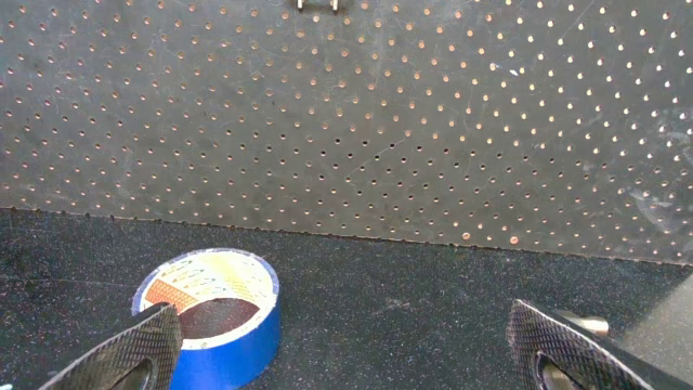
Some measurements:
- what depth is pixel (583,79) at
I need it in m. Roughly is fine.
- Close to 0.30 metres.
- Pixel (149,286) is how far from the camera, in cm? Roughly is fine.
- I'd say 23 centimetres.
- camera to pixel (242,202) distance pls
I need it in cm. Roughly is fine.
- About 37 centimetres.
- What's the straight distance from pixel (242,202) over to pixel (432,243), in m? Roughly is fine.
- ~0.21 metres
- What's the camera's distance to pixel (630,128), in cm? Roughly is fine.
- Somewhere near 32 centimetres.
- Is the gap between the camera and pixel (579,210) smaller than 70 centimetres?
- Yes
